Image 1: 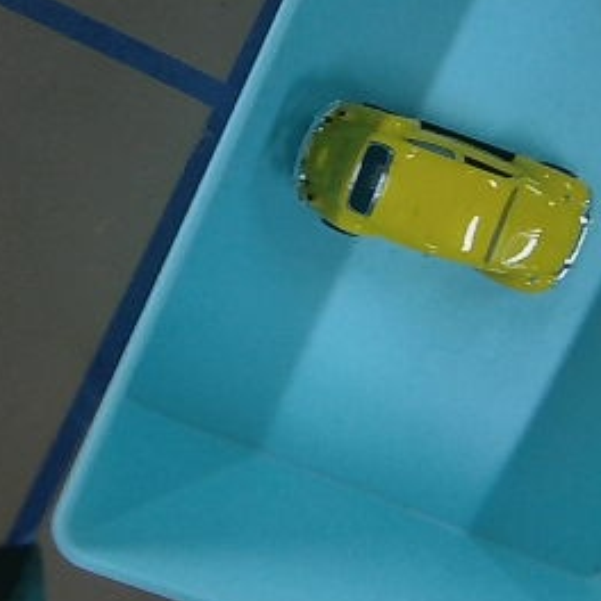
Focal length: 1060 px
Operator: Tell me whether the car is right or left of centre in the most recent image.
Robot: Right.
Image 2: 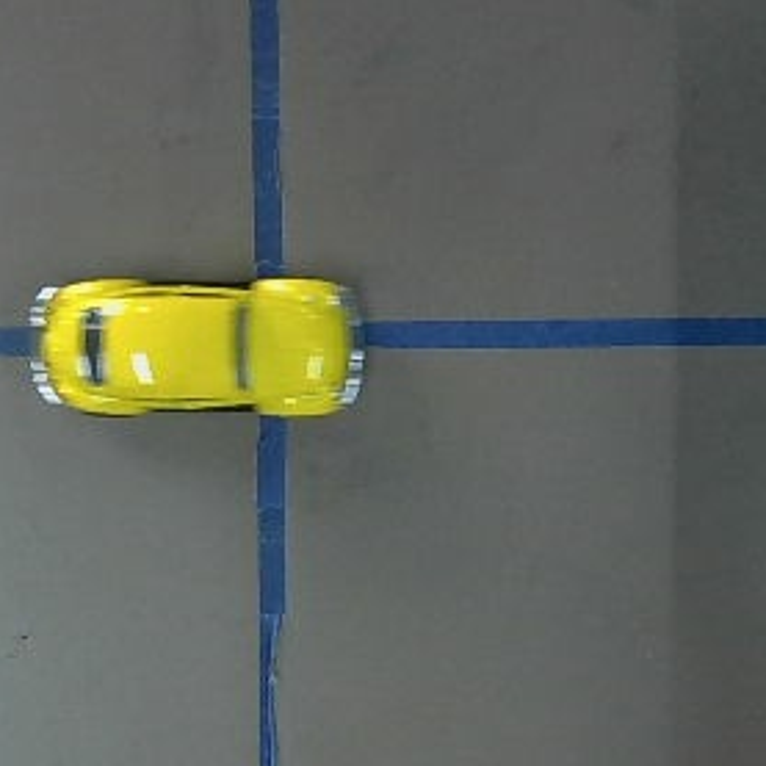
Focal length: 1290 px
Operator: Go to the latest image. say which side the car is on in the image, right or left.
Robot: Left.
